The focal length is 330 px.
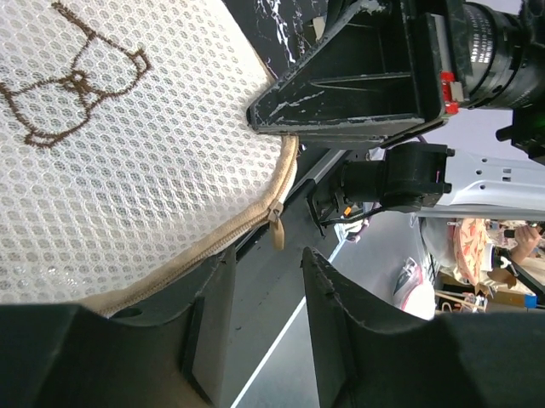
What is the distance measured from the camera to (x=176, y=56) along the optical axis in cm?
14.2

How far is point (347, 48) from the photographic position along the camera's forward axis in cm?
16.2

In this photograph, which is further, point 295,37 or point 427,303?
point 427,303

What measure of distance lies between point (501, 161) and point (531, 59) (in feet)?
0.81

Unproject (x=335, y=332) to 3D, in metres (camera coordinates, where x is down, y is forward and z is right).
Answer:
(0.027, 0.072, 0.014)

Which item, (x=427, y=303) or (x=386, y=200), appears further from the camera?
(x=427, y=303)

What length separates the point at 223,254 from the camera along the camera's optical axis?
12.5 centimetres

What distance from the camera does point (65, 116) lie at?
12.8 centimetres

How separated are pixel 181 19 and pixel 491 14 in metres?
0.16

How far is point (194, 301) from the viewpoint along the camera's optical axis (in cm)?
8.2

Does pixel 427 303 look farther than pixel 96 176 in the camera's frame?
Yes

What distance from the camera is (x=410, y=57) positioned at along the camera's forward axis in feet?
0.51

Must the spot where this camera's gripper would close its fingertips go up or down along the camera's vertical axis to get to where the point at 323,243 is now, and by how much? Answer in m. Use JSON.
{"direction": "down", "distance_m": 0.033}

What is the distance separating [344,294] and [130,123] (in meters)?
0.11

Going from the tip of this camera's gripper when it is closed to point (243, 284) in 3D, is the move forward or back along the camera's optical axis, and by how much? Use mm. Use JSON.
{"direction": "forward", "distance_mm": 209}

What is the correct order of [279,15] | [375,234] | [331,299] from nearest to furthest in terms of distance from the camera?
[331,299] → [279,15] → [375,234]

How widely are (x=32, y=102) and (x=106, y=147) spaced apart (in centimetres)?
3.1

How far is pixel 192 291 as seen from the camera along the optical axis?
8.9cm

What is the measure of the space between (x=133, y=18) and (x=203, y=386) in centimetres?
14.2

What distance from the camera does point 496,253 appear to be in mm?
1298

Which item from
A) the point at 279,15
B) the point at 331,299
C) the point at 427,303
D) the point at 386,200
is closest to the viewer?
the point at 331,299

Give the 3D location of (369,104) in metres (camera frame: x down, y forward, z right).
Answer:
(-0.050, 0.161, 0.047)

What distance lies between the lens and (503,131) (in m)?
0.25

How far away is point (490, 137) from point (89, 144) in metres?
0.74

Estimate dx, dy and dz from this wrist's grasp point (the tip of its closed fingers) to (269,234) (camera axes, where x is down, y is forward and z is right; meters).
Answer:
(0.013, 0.243, -0.003)

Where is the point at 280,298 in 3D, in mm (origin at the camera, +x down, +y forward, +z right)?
(112, 406, 8)

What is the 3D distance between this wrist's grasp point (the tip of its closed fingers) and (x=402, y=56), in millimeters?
113
